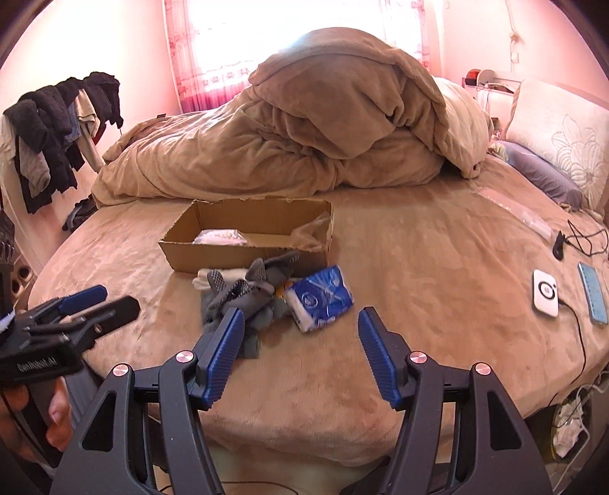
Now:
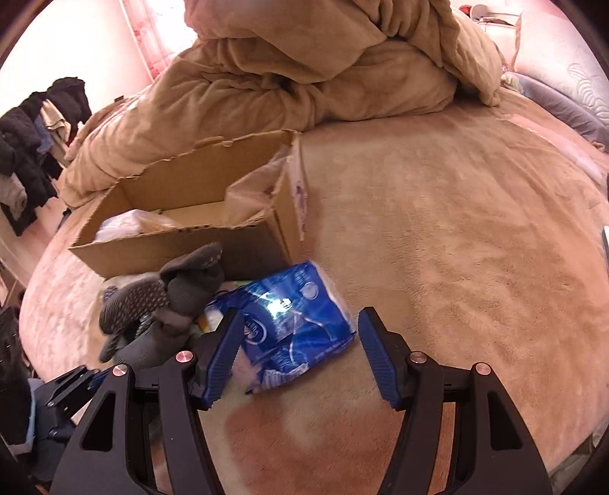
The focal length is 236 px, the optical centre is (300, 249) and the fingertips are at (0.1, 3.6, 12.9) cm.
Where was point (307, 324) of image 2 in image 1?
[334, 298]
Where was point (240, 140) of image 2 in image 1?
[297, 200]
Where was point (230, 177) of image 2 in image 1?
[286, 221]
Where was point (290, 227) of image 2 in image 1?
[328, 255]
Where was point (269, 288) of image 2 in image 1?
[319, 280]
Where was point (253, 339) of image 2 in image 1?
[310, 305]
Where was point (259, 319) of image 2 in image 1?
[314, 295]
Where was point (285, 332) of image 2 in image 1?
[326, 301]
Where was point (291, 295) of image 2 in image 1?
[328, 283]
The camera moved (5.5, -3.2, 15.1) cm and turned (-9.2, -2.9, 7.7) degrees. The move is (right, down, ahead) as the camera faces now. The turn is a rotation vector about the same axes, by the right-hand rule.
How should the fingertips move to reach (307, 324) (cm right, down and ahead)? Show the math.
In image 1: (334, 298)
Lens distortion: small
Without the rotation = (334, 298) rotated by (9.2, 2.9, -7.7) degrees = (349, 254)
Shift in y = 254 − 324 = -70 px
Pixels from centre = 254 − 249 = 5 px
Depth = (focal length × move down − pixels from centre × move ahead) / shift = (236 × (-3.2) − 5 × 15.1) / (-70) = (-755.2 − 75.5) / (-70) = -830.7 / (-70) = 11.9 cm
Right of the camera = (x − centre x) × depth / focal length = (307 − 300) × 11.9 / 236 = 0.4 cm
Down from the camera = (y − centre y) × depth / focal length = (324 − 249) × 11.9 / 236 = 3.8 cm
Offset = (right, down, depth) − fingertips = (0.4, 3.8, 11.9) − (0.1, 3.6, 12.9) = (0.3, 0.2, -1.0) cm
Between the fingers? yes
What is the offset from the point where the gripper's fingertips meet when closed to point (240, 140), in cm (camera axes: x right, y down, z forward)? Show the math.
In image 1: (297, 200)
Lens distortion: too large to triangulate
Estimated depth ≈ 20.0 cm
Right of the camera ≈ -5.7 cm
Down from the camera ≈ -10.3 cm
Offset = (right, down, depth) − fingertips = (-5.7, -10.3, 20.0) − (0.1, 3.6, 12.9) = (-5.8, -13.9, 7.1) cm
Between the fingers? no
